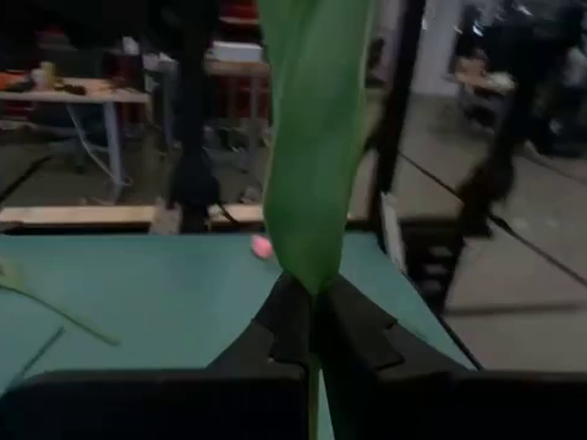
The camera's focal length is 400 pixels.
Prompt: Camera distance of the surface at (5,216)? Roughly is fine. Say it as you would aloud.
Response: Seventy-nine centimetres

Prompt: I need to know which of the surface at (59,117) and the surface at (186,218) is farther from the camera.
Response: The surface at (59,117)

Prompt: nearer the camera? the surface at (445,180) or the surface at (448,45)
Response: The surface at (445,180)

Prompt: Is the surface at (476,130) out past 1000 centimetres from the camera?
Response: No

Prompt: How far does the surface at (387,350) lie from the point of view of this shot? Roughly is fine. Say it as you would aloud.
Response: Six centimetres

